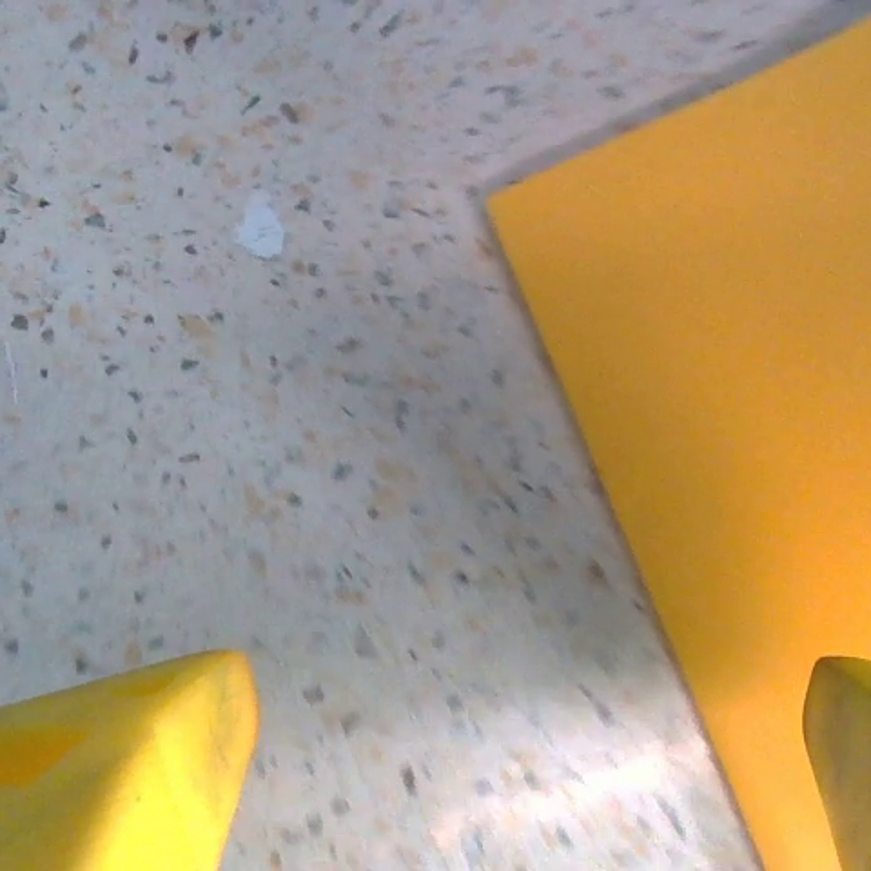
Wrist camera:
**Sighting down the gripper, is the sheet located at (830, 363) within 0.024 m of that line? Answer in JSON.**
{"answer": false}

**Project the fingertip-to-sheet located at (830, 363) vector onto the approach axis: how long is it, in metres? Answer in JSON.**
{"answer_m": 0.052}

